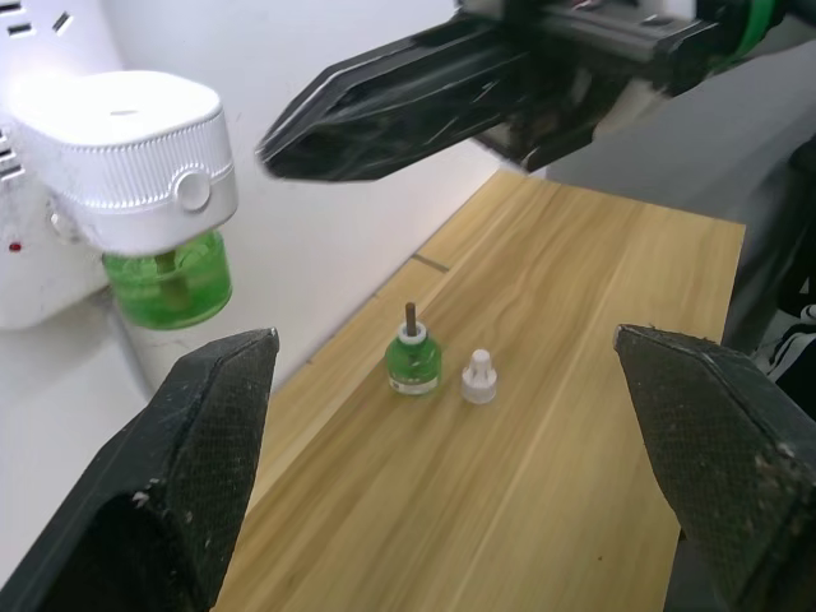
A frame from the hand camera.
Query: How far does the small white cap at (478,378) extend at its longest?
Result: 4.3 cm
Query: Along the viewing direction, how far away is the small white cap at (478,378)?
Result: 38.6 cm
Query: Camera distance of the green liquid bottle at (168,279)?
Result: 18.6 cm
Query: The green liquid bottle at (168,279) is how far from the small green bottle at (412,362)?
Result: 22.7 cm
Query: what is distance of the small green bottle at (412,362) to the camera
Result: 38.7 cm
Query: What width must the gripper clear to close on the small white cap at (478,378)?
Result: 2.6 cm
